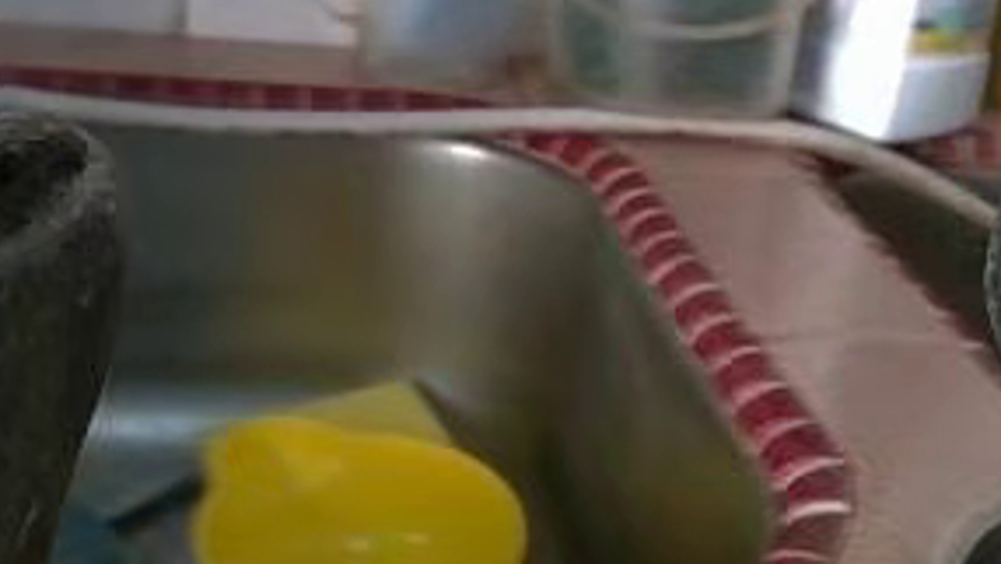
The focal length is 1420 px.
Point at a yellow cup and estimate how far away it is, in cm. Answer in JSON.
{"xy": [355, 523], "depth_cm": 47.1}
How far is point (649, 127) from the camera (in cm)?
55.2
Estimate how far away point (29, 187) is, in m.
0.088
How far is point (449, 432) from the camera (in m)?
0.569
